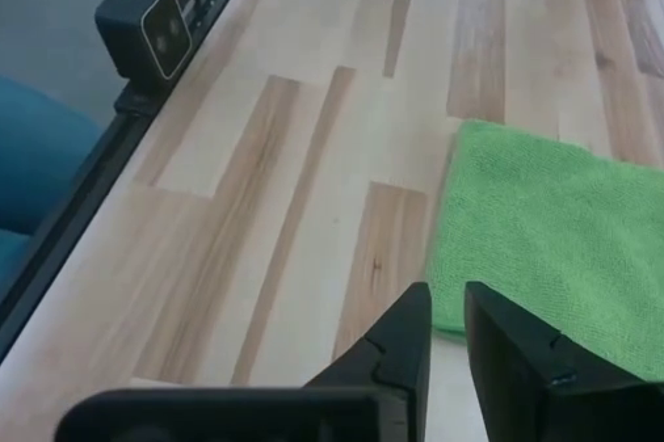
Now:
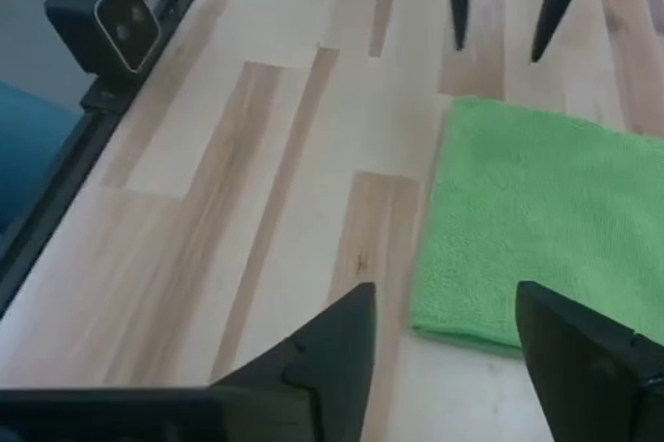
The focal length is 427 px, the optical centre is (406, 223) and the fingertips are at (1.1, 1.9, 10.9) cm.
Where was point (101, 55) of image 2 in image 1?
[137, 62]
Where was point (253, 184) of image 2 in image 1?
[276, 189]
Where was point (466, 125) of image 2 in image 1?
[472, 145]
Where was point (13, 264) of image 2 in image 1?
[49, 254]
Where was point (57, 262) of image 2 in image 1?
[89, 256]
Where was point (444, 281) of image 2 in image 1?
[453, 285]
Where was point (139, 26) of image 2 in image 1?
[175, 38]
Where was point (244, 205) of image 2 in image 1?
[268, 208]
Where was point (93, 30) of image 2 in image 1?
[137, 40]
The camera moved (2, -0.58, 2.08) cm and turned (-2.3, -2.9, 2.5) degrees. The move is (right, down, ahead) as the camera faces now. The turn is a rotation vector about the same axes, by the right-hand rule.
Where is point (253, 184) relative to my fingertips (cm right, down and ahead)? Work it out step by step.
In image 1: (276, 189)
Lens distortion: small
Without the rotation = (276, 189) rotated by (2.3, 2.9, -2.5) degrees = (297, 177)
Parallax in x = 297 - 253 = 44 px
Pixels from centre = 297 - 406 = -109 px
Depth = (focal length · move right - pixels from centre · move ahead) / parallax = (427 · 2 - (-109) · 2.08) / 44 = (854 - (-226.72)) / 44 = 1080.72 / 44 = 24.6 cm
Right of the camera = (x - centre x) · depth / focal length = (253 - 406) · 24.6 / 427 = -8.8 cm
Down from the camera = (y - centre y) · depth / focal length = (184 - 223) · 24.6 / 427 = -2.2 cm
From the fingertips = (right, down, depth) - fingertips = (-8.8, -2.2, 24.6) - (1.1, 1.9, 10.9) = (-9.9, -4.1, 13.7) cm
Between the fingers? no
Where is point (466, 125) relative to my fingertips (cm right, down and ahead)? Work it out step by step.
In image 1: (472, 145)
Lens distortion: small
Without the rotation = (472, 145) rotated by (2.3, 2.9, -2.5) degrees = (491, 123)
Parallax in x = 491 - 466 = 25 px
Pixels from centre = 491 - 406 = 85 px
Depth = (focal length · move right - pixels from centre · move ahead) / parallax = (427 · 2 - 85 · 2.08) / 25 = (854 - 176.8) / 25 = 677.2 / 25 = 27.1 cm
Right of the camera = (x - centre x) · depth / focal length = (466 - 406) · 27.1 / 427 = 3.8 cm
Down from the camera = (y - centre y) · depth / focal length = (125 - 223) · 27.1 / 427 = -6.2 cm
From the fingertips = (right, down, depth) - fingertips = (3.8, -6.2, 27.1) - (1.1, 1.9, 10.9) = (2.7, -8.1, 16.2) cm
Between the fingers? no
